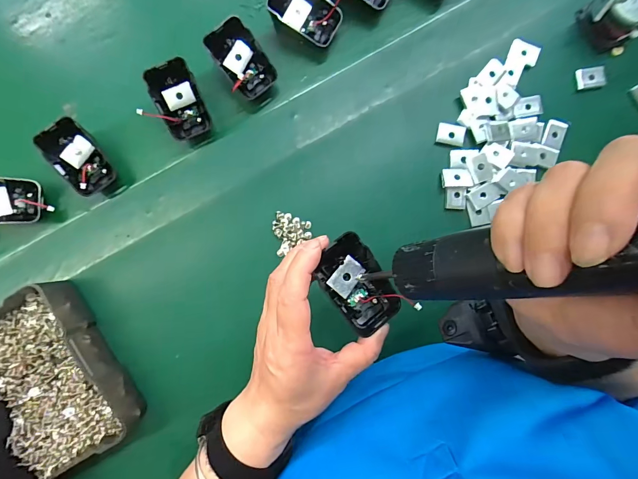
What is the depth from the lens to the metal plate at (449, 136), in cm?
35.0
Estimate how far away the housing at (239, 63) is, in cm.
34.6
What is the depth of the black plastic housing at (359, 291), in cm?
25.7
